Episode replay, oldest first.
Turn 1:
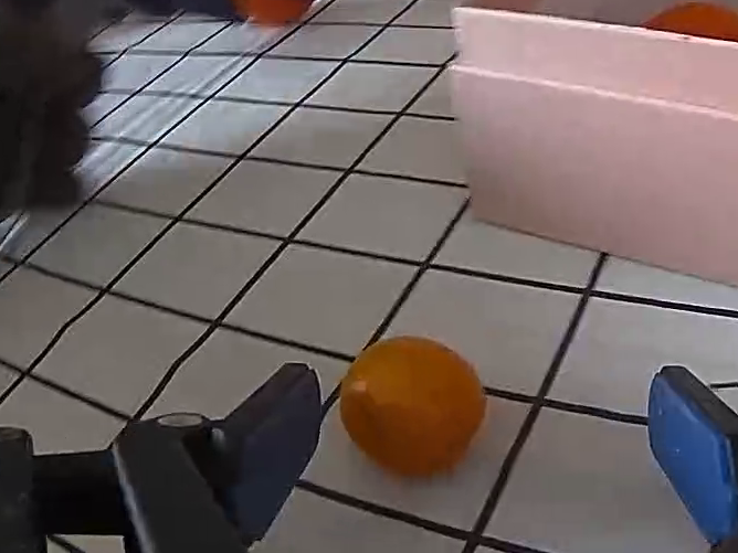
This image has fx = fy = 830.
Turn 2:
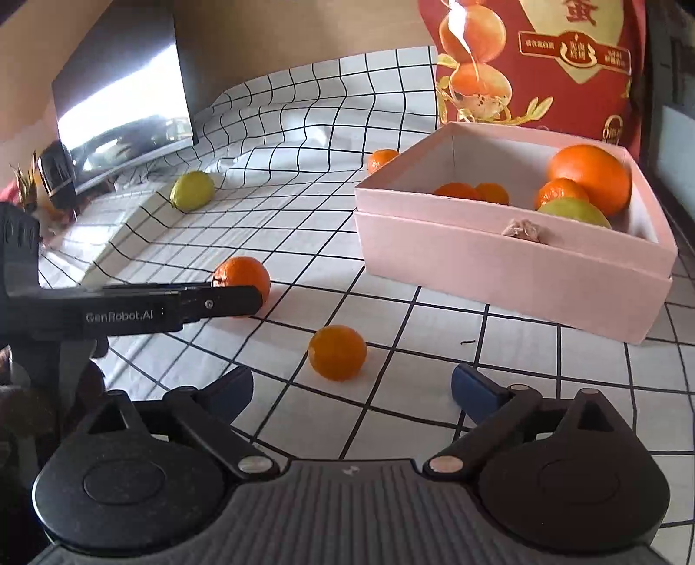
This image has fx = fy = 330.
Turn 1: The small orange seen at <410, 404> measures 30 millimeters across.
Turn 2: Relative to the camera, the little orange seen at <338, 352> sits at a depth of 158 millimeters.
